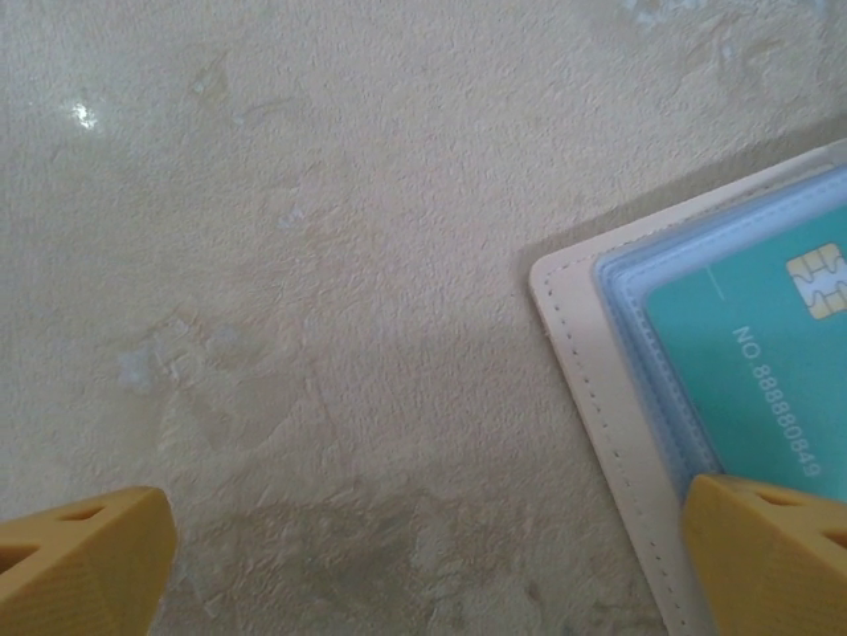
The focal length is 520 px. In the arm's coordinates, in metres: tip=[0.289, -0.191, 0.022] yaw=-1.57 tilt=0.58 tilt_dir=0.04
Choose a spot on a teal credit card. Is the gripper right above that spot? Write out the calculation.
Teal credit card: at (751, 327)
Where the gripper would land: (423, 494)
Offset right in the image: about 0.057 m
Offset up in the image: about 0.031 m
Image right, in the arm's axes = (cos(yaw), sin(yaw)) = (cos(-1.57), sin(-1.57)) = (0.001, -1.000)
Image up, in the arm's axes = (-sin(yaw), cos(yaw)) = (1.000, 0.001)
Move = offset right * image right + offset up * image up = 0.057 * (0.001, -1.000) + 0.031 * (1.000, 0.001) = (0.031, -0.057) m
Goal = tip + move = (0.289, -0.191) + (0.031, -0.057) = (0.320, -0.248) m
Length of the move = sqrt(0.031^2 + (-0.057)^2) = 0.065 m
Lined up (within 0.02 m)? 0.065 >= 0.02, so no
